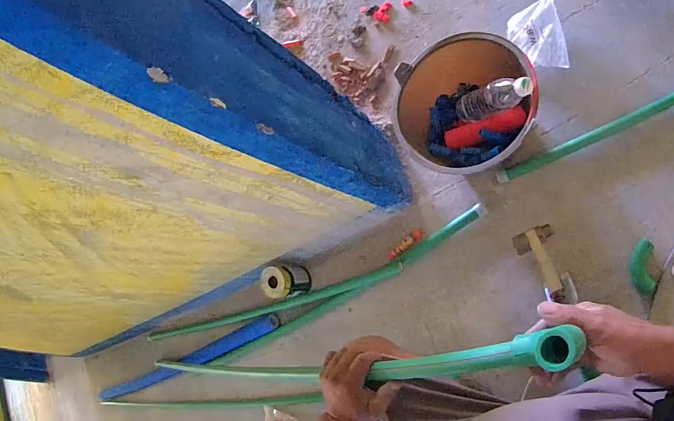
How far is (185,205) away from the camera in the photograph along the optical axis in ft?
2.02

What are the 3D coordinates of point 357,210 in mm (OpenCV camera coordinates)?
(42, -1, 818)

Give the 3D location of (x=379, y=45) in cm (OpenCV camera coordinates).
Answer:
(11.3, -45.6, 103.1)

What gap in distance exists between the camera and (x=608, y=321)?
0.27m

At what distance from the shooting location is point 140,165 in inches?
19.10

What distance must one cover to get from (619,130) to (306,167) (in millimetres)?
632

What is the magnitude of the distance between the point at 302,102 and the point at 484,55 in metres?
0.48

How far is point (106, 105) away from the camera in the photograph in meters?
0.37

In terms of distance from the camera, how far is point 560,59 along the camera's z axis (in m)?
0.72

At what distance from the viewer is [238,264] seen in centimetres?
93.4

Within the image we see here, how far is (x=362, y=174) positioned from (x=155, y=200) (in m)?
0.36

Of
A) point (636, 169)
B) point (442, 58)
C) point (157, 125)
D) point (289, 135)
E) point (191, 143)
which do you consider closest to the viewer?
point (157, 125)

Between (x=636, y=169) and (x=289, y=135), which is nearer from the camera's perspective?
(x=289, y=135)

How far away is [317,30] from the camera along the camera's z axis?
1.18m

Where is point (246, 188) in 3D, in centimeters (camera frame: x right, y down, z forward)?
(-14.3, -3.2, 61.8)

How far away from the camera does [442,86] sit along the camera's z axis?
836mm

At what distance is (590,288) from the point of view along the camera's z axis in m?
0.66

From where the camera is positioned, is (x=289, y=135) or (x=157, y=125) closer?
(x=157, y=125)

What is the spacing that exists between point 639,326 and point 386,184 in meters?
0.57

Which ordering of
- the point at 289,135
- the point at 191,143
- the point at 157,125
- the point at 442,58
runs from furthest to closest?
1. the point at 442,58
2. the point at 289,135
3. the point at 191,143
4. the point at 157,125

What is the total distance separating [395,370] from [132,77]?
1.417 feet

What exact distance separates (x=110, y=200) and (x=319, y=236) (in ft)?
1.55
